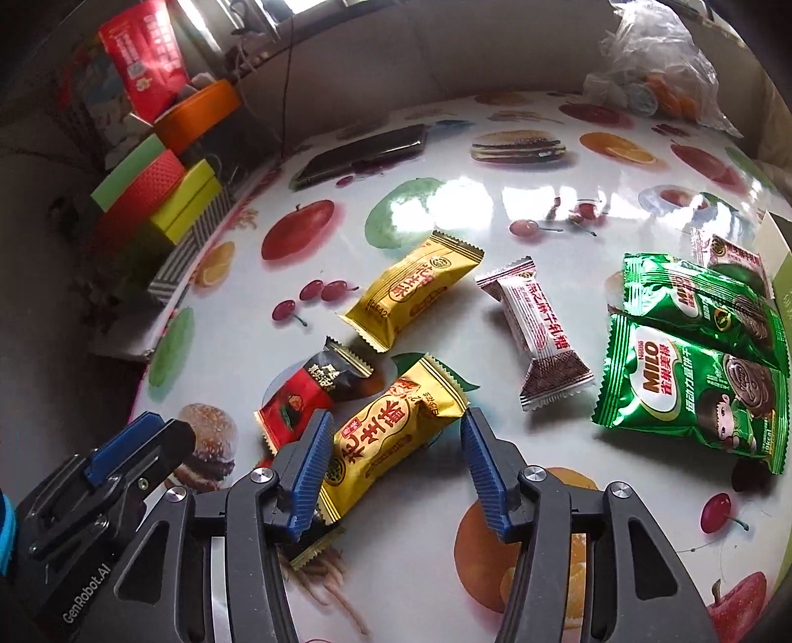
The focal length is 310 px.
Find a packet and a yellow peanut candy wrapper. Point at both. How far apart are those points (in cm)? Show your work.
Packet: pixel (650, 400), depth ≈ 8.9 cm
Yellow peanut candy wrapper: pixel (411, 284), depth ≈ 15.3 cm
Gap in the image plane ≈ 10.8 cm
Depth gap = 15.3 − 8.9 = 6.4 cm
Total distance = √(gap in the image plane² + depth gap²) = √(10.8² + 6.4²) = 12.6 cm
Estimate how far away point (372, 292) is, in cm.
15.7
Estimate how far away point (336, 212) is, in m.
0.255
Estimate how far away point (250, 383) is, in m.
0.183
